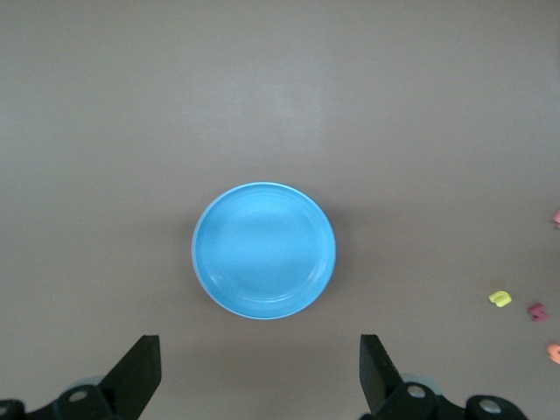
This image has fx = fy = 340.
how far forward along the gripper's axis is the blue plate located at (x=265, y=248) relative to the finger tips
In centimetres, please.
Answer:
33 centimetres
